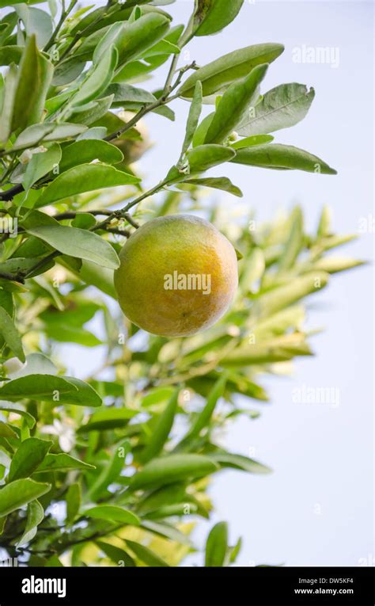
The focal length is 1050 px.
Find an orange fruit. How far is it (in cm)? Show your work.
Position in the image: (176, 275)
Edge pixels: (127, 316), (224, 237)
Apparent span = sqrt((224 - 127)^2 + (316 - 237)^2) = 125 px
Real span: about 7.2 cm
Distance = focal length * real span / apparent span = 1050 * 7.2 / 125 = 60.5 cm
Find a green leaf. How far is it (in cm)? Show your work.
Position in the image: (282, 158)
Edge pixels: (236, 153), (336, 171)
Apparent span = sqrt((336 - 236)^2 + (171 - 153)^2) = 102 px
Real span: about 5.7 cm
Distance = focal length * real span / apparent span = 1050 * 5.7 / 102 = 58.7 cm
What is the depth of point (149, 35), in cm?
57.3
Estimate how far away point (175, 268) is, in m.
0.59
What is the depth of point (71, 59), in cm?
62.7
